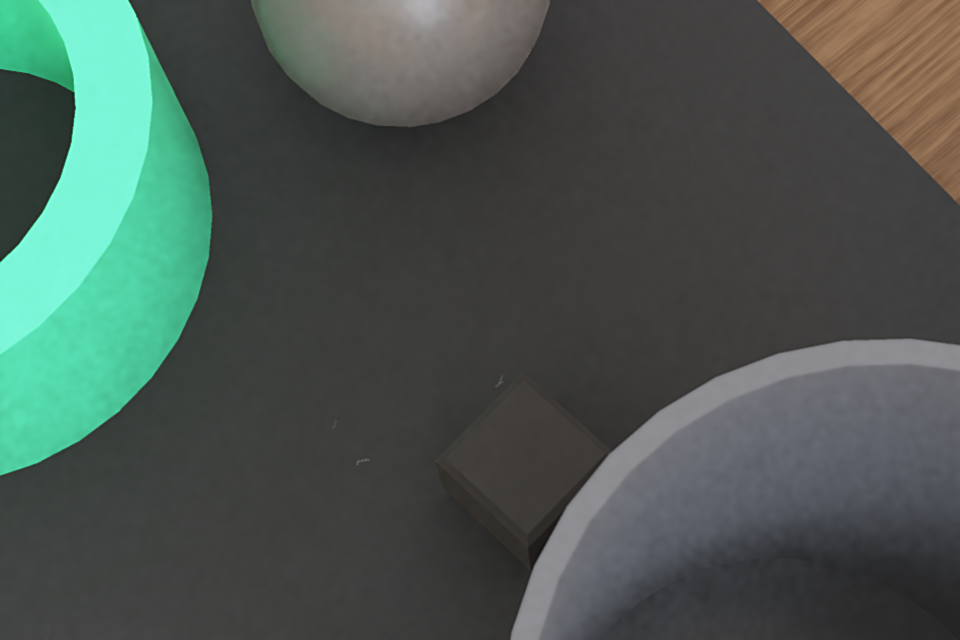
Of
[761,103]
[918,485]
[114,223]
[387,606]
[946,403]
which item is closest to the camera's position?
[946,403]

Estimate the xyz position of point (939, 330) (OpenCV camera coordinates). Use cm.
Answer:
(8.6, 0.2, 30.0)

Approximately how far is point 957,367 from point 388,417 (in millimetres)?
140

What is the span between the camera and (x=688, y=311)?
0.996 ft

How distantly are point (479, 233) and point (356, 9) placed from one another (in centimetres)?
5.6

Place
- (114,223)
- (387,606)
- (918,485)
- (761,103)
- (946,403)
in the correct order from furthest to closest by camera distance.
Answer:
(761,103), (387,606), (114,223), (918,485), (946,403)

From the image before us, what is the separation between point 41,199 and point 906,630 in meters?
0.185

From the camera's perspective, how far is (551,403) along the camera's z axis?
0.906ft

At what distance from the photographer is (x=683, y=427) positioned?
0.179 meters

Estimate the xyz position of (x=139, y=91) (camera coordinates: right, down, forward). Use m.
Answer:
(-0.058, -0.039, 0.272)

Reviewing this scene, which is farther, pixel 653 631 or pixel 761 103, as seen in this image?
pixel 761 103

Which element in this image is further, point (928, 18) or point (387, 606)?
point (928, 18)

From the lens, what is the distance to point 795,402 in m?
0.191

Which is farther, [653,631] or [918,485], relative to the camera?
[653,631]

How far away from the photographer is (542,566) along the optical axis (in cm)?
17.5

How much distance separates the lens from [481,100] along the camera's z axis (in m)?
0.298

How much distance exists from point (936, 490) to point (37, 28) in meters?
0.186

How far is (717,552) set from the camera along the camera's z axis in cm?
27.1

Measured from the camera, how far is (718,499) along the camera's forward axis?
9.05 inches

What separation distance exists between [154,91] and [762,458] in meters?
0.126

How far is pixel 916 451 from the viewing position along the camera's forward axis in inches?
8.30

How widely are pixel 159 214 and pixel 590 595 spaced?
0.108 meters

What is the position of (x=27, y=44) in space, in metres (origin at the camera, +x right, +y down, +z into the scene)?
(-0.089, -0.054, 0.315)
